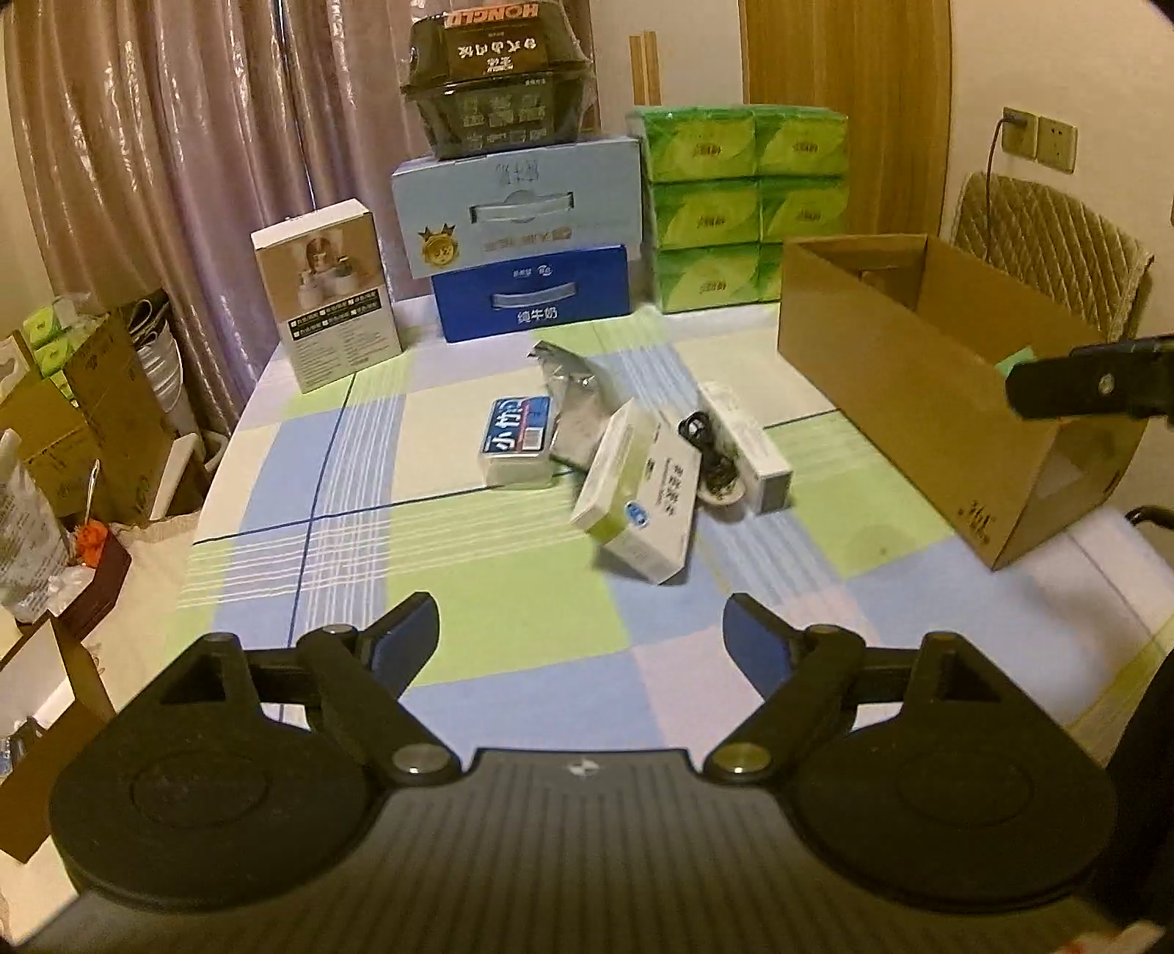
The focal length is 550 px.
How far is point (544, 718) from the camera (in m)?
0.269
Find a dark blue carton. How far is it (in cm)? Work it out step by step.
Location: (533, 294)
Edges: (437, 308), (627, 277)
Apparent size = √((627 - 437)² + (308 - 277)²) = 193 px
Physical size ≈ 22.2 cm
Distance = focal length × physical size / apparent size = 550 × 22.2 / 193 = 63.3 cm
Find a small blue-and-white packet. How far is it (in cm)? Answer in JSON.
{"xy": [516, 439], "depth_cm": 41.4}
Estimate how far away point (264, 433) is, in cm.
51.0
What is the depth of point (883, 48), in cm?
62.9
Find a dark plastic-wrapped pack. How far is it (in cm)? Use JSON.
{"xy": [500, 81], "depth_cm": 44.6}
